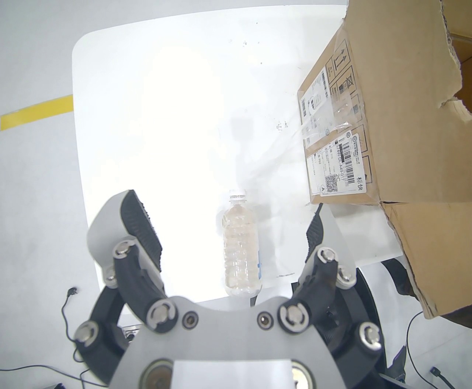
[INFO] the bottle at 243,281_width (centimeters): 5.6
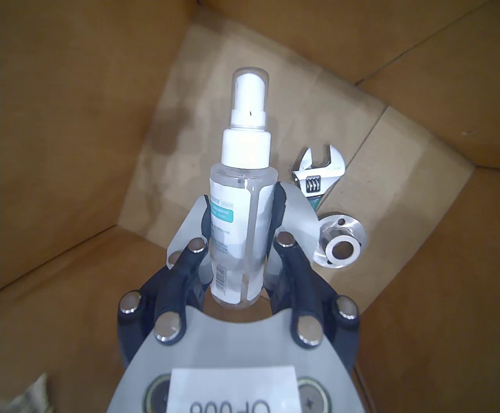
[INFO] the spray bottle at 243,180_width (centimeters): 3.5
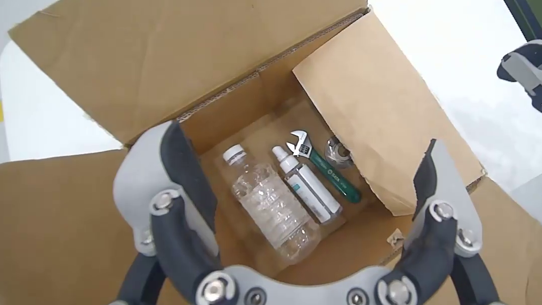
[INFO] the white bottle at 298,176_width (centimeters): 3.7
